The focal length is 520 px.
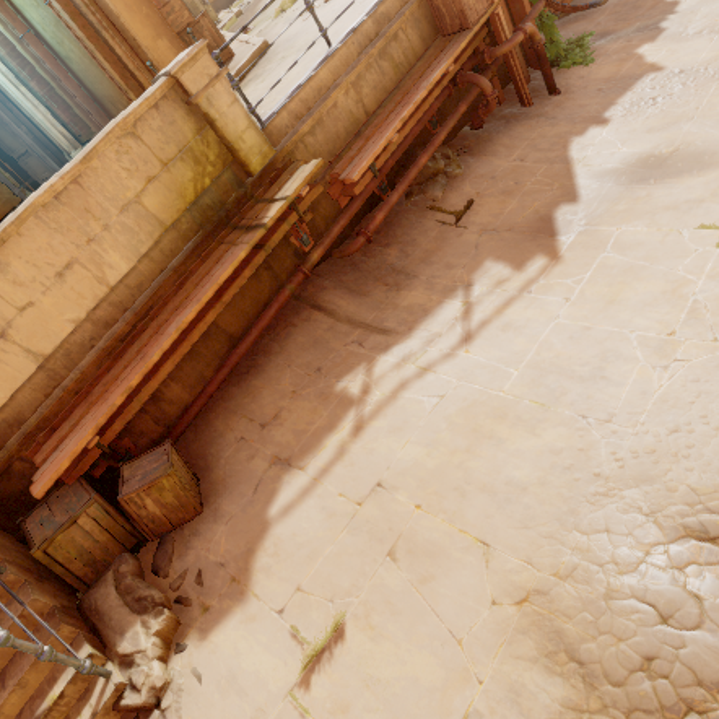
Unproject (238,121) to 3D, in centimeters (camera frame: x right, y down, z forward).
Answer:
(-149, -291, 616)

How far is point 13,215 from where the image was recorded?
4.84 m

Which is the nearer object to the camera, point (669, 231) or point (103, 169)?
point (103, 169)

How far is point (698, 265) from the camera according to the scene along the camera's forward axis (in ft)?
17.7

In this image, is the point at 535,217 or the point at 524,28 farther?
the point at 524,28

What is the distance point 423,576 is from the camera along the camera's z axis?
4.11m

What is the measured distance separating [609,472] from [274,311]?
4.32 metres

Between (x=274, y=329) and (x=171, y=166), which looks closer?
(x=171, y=166)

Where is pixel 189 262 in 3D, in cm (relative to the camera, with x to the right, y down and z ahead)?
(-204, -116, 605)

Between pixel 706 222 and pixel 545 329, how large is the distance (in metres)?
2.18

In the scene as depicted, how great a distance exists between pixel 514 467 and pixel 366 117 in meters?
5.53

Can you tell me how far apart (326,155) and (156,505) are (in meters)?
5.00

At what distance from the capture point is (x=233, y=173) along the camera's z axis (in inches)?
250

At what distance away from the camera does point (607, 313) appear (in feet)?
17.8

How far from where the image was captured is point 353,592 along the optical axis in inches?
165

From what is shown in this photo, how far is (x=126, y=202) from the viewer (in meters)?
5.53

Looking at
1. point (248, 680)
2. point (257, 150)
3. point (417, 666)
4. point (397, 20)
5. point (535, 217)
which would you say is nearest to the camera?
point (417, 666)

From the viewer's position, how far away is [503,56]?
28.1ft

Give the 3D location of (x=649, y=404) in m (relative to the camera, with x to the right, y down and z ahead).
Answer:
(2.37, 0.36, 4.44)

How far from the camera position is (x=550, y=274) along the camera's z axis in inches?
244

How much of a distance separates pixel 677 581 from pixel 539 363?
2.30 metres

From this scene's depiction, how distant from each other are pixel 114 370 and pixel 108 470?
122cm

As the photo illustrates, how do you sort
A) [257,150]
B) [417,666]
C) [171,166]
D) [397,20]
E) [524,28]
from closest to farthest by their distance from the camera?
[417,666]
[171,166]
[257,150]
[397,20]
[524,28]
